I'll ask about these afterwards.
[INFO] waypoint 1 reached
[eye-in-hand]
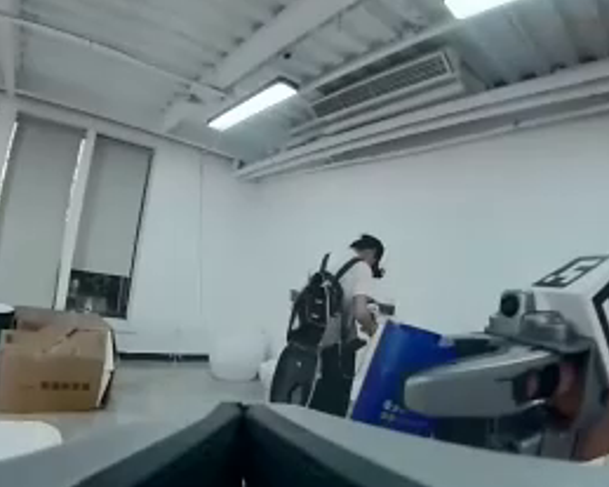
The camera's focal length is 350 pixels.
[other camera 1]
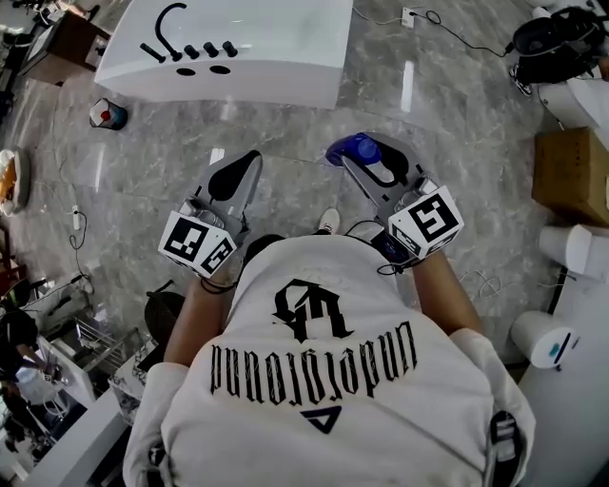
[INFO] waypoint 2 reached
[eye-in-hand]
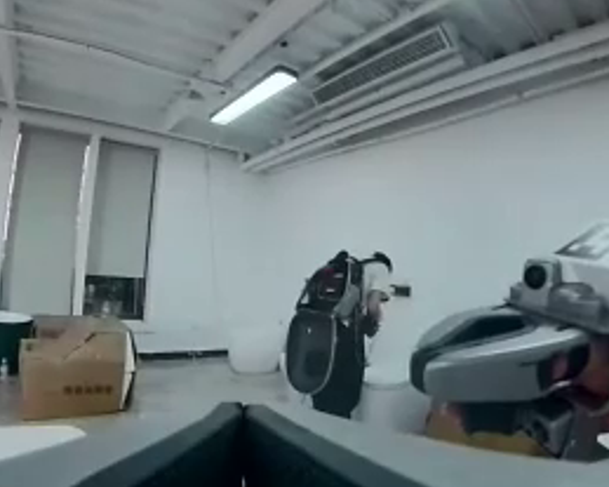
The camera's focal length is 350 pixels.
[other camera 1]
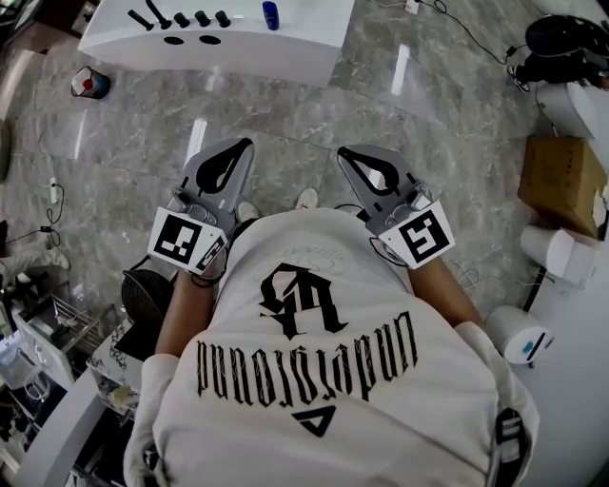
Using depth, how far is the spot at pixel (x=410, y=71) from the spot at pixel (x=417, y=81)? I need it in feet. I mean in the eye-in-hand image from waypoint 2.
roughly 0.3 feet
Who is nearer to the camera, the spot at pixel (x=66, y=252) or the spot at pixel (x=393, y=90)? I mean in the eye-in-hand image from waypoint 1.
The spot at pixel (x=393, y=90), it seems.
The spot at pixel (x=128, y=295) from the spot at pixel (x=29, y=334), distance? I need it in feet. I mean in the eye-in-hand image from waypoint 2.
Roughly 4.6 feet.
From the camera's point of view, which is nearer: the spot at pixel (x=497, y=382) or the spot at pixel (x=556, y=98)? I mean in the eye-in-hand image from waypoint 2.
It's the spot at pixel (x=497, y=382).
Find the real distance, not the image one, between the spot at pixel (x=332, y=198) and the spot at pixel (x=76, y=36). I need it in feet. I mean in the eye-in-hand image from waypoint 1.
~9.6 feet
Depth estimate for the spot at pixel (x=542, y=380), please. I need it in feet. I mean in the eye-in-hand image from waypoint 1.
About 0.7 feet from the camera.
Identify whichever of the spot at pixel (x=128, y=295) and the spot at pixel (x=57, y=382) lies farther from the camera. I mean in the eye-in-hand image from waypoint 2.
My answer is the spot at pixel (x=128, y=295).
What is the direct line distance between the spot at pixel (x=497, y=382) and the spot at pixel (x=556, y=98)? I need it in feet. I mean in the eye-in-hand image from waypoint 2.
That's roughly 10.1 feet.
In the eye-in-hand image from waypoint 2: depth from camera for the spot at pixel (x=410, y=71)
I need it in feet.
Roughly 8.5 feet from the viewpoint.
